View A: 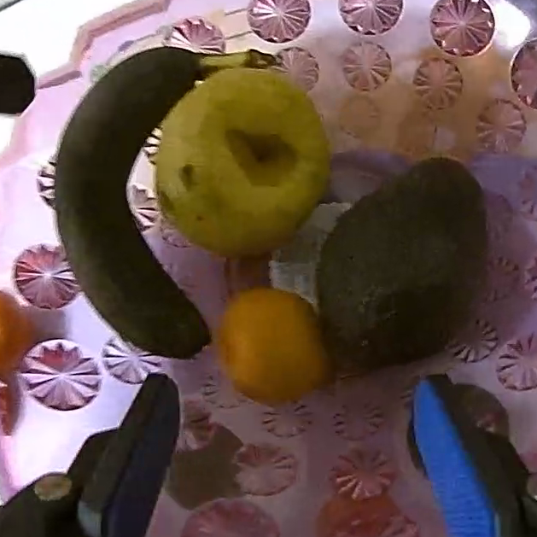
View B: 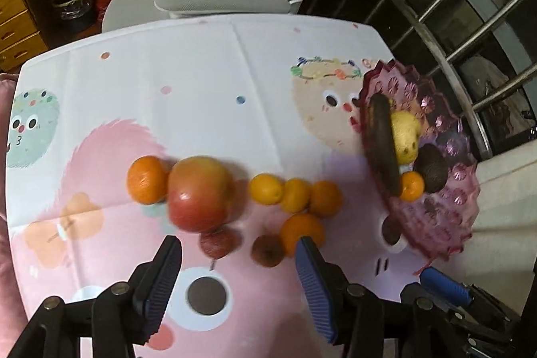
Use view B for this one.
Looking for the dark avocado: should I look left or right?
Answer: Right
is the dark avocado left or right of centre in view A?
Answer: Right
